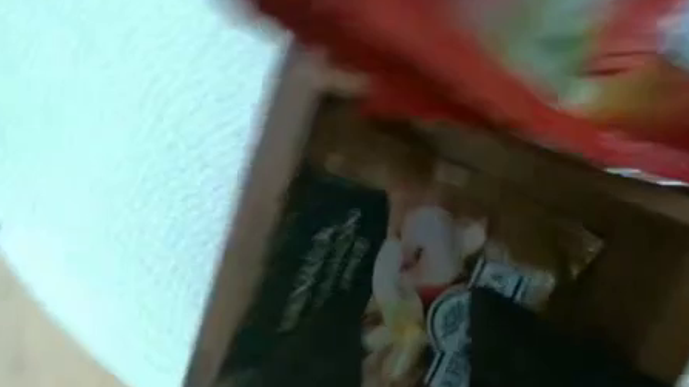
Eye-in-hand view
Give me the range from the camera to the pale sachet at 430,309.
0.094 m

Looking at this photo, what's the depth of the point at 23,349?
0.174 m

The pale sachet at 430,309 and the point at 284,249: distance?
0.030 m

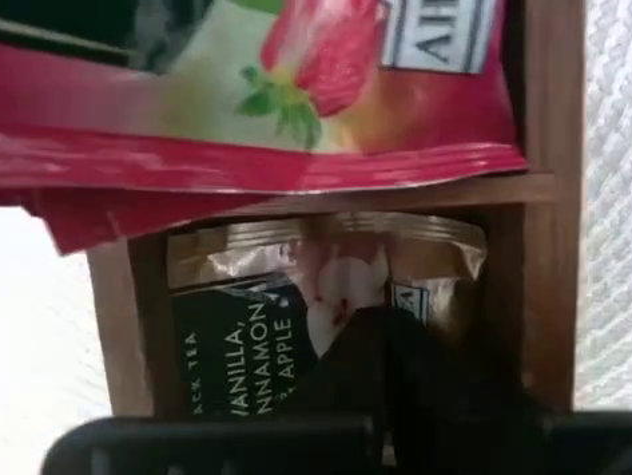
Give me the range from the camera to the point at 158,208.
0.068 m

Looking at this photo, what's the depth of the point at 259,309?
0.098 m

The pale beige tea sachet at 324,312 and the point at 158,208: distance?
0.047 m

